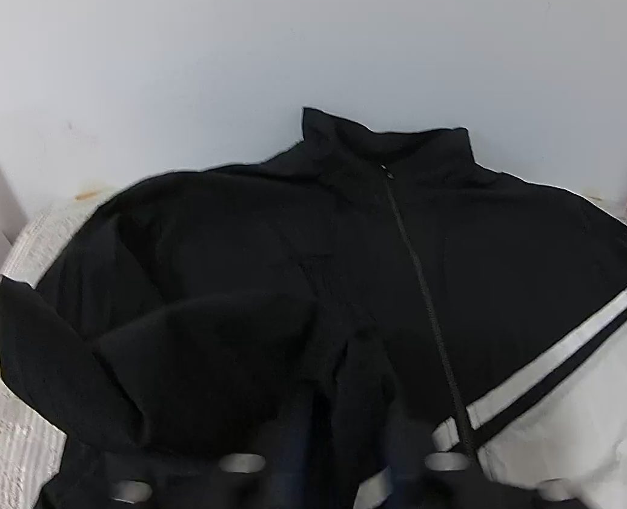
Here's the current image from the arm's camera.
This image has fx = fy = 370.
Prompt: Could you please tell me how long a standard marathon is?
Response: A standard marathon is 42.195 kilometres long, or about 26.2 miles.

Prompt: Depth of the point at (588, 308) from the viewer? Round it.
Response: 28 centimeters

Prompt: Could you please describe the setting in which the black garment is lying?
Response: It is lying on a whitish, textured surface in front of a plain, pale wall.

Prompt: the point at (357, 161) vs the jacket @ (469, 270), which is further away
Response: the point at (357, 161)

Prompt: What's the depth to the point at (148, 206)? Round it.
Response: 34 centimeters

Prompt: Depth reading at the point at (566, 111)? Round it.
Response: 39 centimeters

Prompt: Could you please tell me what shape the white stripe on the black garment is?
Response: It is a long, narrow, straight band that runs diagonally.

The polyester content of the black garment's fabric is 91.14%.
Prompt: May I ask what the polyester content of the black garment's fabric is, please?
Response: It is 91.14%.

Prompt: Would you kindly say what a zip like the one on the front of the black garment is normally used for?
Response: It is normally used to fasten and unfasten the front of the garment.

